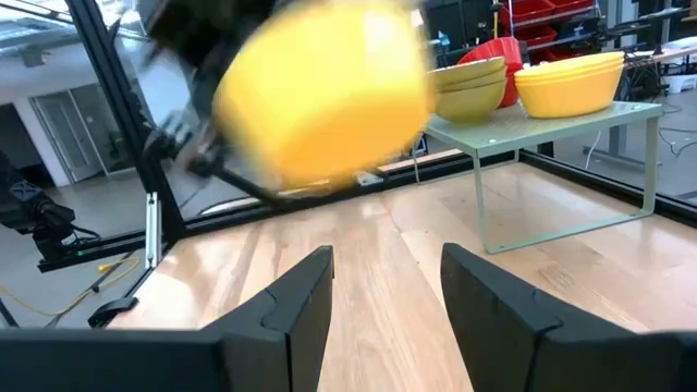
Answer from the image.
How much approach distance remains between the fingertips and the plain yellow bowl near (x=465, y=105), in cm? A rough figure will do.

39 centimeters

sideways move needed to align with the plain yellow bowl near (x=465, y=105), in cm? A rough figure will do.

right 14 centimeters

